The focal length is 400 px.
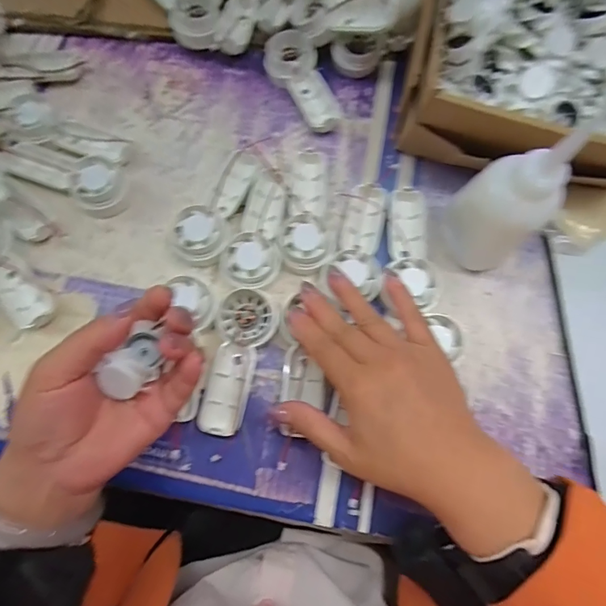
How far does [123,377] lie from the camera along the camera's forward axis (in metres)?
0.232

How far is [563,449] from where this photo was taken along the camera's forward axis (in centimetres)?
31.2

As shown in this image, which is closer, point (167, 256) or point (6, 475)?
point (6, 475)

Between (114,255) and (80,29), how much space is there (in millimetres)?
253

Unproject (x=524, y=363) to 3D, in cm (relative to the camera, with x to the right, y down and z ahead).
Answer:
(18.0, 4.9, 32.8)

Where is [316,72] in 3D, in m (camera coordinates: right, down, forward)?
(0.013, -0.223, 0.392)

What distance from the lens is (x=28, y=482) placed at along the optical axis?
21.9 cm

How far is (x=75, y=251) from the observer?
13.65 inches

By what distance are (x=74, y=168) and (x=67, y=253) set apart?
0.235 ft

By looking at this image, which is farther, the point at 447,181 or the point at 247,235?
the point at 447,181

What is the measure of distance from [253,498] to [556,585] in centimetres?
18.8

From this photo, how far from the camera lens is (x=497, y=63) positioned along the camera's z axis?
0.327 m

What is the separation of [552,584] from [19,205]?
0.437 m

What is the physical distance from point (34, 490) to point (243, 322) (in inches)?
6.36

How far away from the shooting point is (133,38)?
41.3 centimetres

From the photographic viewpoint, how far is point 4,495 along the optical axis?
0.221 m

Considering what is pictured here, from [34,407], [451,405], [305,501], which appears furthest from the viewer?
[305,501]

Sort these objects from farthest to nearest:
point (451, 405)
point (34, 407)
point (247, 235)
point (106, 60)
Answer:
point (106, 60), point (247, 235), point (451, 405), point (34, 407)

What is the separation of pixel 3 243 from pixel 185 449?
226 mm

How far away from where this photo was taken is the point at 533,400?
322mm

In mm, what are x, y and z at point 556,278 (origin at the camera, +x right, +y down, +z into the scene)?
(217, -21, 346)

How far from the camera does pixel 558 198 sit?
0.878 feet

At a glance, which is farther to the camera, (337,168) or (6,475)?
(337,168)
